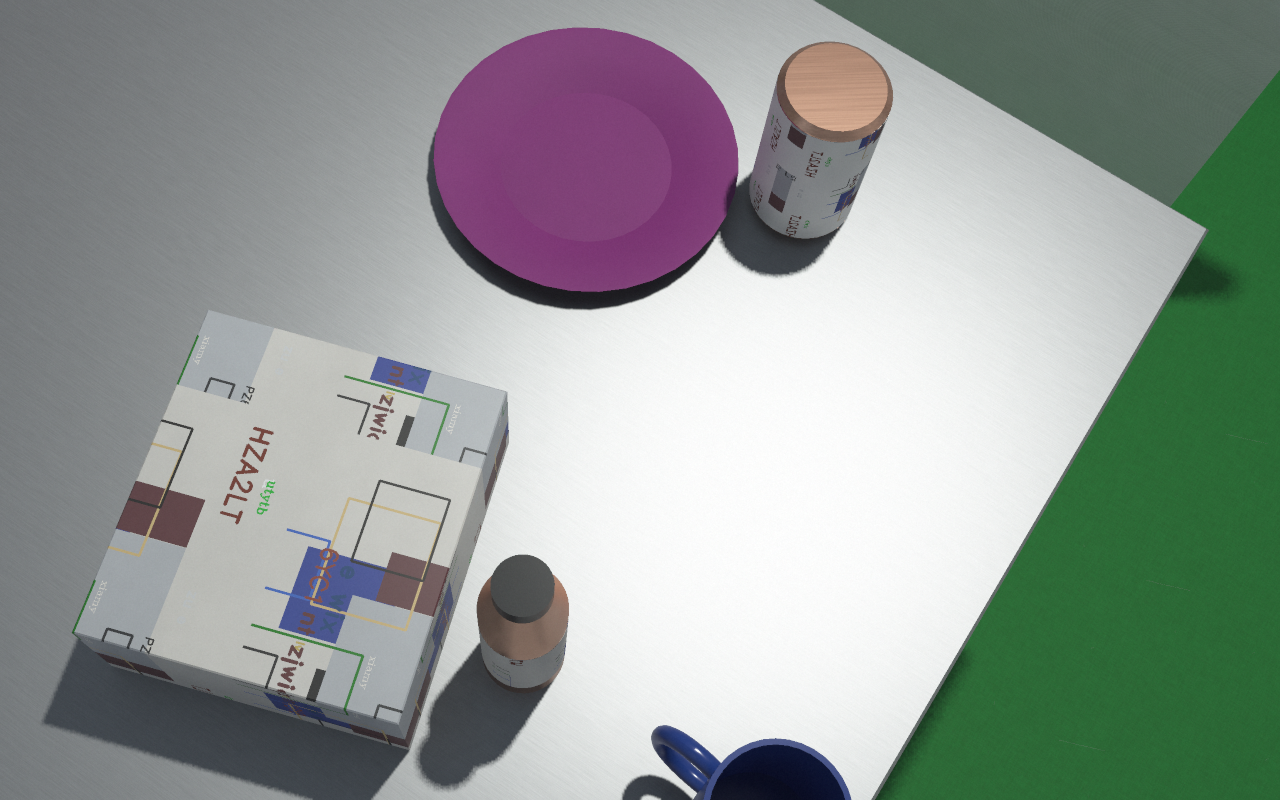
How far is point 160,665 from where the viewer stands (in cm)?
76.2

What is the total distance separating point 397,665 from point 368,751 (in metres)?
0.087

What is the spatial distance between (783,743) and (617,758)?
0.401ft

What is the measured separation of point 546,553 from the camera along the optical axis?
33.58 inches

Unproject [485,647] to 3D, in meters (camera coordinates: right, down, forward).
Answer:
(-0.078, 0.125, 0.760)

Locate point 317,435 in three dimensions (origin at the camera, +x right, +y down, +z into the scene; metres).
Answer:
(-0.169, 0.019, 0.786)

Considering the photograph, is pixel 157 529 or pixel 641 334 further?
pixel 641 334

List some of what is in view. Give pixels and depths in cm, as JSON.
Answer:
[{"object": "plate", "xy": [586, 159], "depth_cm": 94.6}, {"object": "can", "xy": [819, 138], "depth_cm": 83.1}]

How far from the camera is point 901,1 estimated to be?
1.515 m

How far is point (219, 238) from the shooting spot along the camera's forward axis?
913mm

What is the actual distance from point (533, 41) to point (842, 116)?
234 mm

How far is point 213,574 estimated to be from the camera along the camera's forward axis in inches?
29.73

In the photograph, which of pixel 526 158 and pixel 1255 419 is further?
pixel 1255 419

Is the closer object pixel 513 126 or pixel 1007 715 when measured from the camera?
pixel 513 126

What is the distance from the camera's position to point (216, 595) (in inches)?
29.57

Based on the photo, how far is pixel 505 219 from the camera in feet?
3.021

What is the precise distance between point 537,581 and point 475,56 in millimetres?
416

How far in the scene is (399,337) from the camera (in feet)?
2.941
